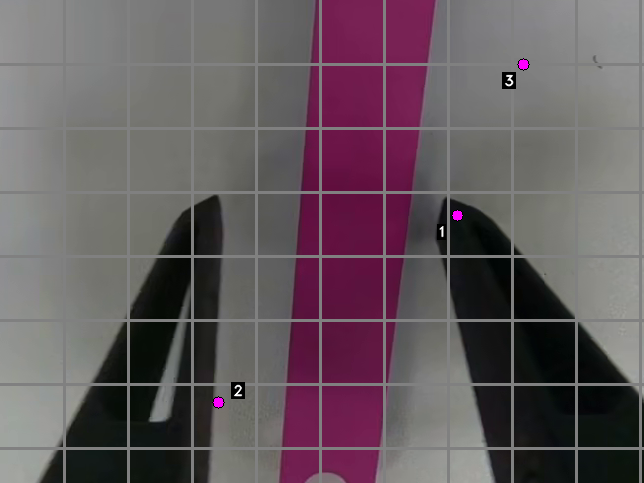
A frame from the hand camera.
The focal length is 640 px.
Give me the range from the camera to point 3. 12.3 cm.
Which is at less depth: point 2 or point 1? Point 1.
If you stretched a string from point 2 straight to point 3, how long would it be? 9.5 cm.
